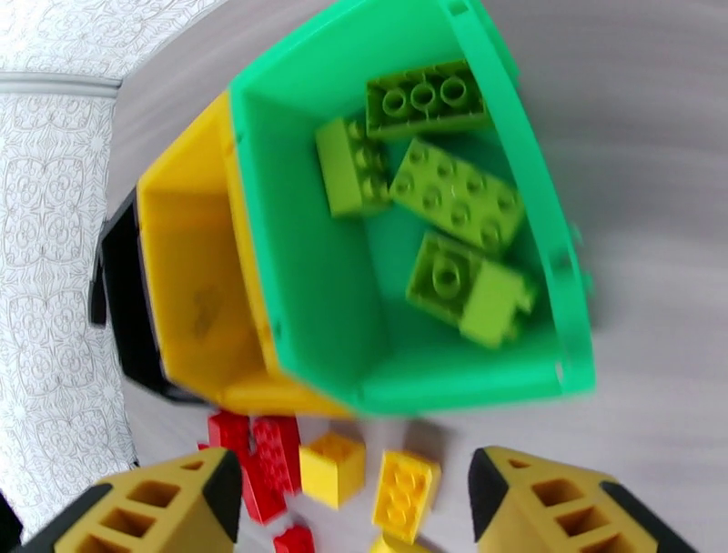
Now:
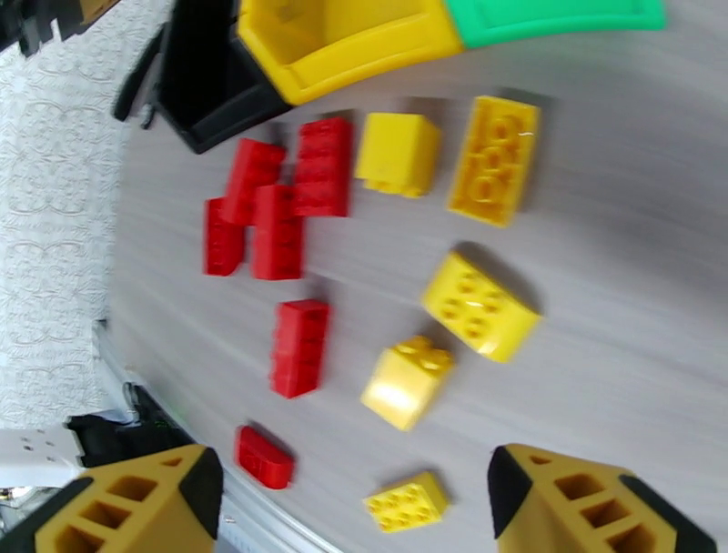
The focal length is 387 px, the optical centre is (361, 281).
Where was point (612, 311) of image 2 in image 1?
out of view
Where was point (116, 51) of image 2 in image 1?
[75, 226]
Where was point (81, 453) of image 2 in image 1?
out of view
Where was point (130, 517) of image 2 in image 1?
on the gripper
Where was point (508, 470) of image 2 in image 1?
on the gripper
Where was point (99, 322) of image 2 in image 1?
[133, 465]
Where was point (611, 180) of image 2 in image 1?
hidden
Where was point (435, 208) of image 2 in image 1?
[368, 497]
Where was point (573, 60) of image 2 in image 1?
hidden
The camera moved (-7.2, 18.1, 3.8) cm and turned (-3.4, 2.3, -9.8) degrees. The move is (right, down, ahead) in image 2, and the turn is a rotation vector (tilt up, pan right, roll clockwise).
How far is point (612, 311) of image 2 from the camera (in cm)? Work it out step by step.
Same point in image 1: out of view, so can't triangulate
Depth ~ 16.2 cm
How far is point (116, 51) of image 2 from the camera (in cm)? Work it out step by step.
Same point in image 1: (75, 226)
Lens distortion: too large to triangulate
Depth ~ 44.2 cm
